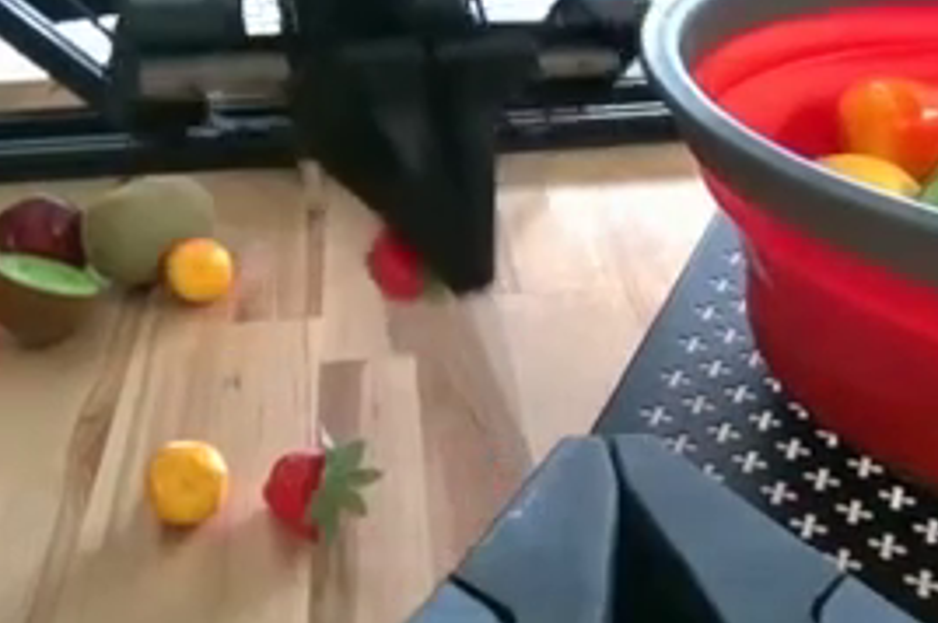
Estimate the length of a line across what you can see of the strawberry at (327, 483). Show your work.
Actual span: about 3.7 cm
Edges: (275, 513), (361, 465)
Span in the image = sqrt((361 - 275)^2 + (513 - 465)^2) = 98 px
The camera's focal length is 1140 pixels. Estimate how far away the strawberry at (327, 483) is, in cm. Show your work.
Distance = focal length * actual span / span in the image = 1140 * 3.7 / 98 = 43.0 cm
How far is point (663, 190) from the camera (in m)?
0.675
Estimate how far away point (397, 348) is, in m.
0.535
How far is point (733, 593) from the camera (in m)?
0.072
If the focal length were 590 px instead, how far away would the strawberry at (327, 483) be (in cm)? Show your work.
Distance = focal length * actual span / span in the image = 590 * 3.7 / 98 = 22.3 cm
